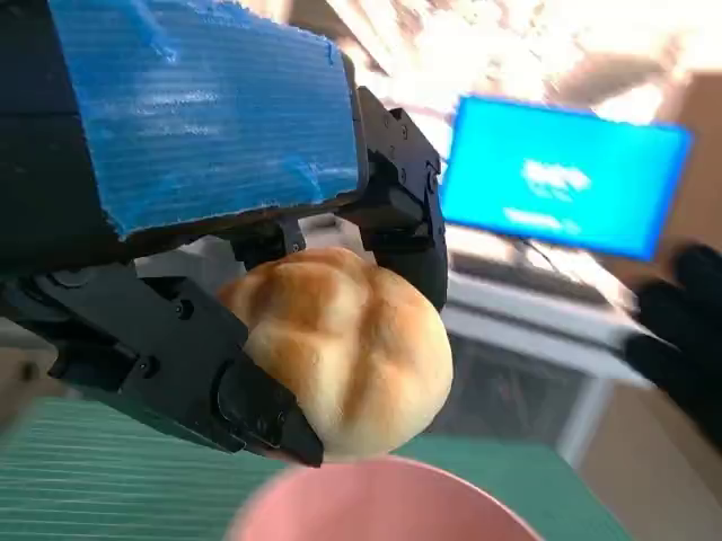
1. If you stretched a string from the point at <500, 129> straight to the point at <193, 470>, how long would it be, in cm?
107.4
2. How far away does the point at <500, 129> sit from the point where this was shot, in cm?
115.0
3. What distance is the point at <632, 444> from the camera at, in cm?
200.3
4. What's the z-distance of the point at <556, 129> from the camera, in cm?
112.6
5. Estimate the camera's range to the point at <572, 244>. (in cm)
117.2
